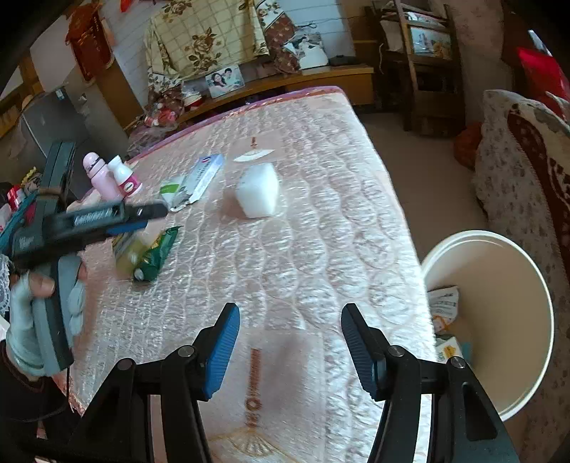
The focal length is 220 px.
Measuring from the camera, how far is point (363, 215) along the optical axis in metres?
0.197

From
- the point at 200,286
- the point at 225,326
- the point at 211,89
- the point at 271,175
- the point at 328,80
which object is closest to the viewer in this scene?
the point at 225,326

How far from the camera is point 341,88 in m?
1.017

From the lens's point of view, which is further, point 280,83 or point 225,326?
point 280,83

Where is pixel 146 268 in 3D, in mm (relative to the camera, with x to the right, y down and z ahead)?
(-162, 18, 216)

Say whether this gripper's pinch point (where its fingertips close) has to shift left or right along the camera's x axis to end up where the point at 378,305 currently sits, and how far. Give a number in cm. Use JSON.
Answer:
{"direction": "right", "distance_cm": 6.4}

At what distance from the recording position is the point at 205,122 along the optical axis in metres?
0.609

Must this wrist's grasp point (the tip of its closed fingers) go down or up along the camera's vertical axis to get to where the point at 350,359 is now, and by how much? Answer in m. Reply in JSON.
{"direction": "down", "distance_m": 0.034}

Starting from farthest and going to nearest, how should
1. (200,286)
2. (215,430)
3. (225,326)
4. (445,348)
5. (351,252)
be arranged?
(445,348) > (200,286) > (351,252) > (215,430) > (225,326)

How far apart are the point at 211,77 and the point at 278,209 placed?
61.11 inches

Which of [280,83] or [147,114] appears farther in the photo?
[147,114]

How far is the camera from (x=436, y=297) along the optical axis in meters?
0.337

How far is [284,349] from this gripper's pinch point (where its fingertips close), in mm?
36

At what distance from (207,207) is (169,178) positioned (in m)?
0.204

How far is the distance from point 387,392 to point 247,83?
1.718 meters

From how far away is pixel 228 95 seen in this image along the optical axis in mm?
1124

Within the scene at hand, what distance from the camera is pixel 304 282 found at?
0.571 ft

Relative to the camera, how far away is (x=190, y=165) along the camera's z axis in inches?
15.67

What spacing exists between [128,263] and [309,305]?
8.14 inches

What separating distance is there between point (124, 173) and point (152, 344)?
16.47 inches

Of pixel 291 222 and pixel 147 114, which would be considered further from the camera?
pixel 147 114

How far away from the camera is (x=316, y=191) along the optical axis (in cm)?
23.6

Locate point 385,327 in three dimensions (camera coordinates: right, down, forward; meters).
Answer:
(0.067, 0.051, 0.134)

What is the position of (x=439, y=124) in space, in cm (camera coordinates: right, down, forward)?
(86.9, -72.8, 86.4)

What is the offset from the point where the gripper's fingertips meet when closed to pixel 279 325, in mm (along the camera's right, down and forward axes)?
(-6, 17, 29)

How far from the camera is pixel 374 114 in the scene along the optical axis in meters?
1.261

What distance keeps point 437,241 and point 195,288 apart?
0.742 meters
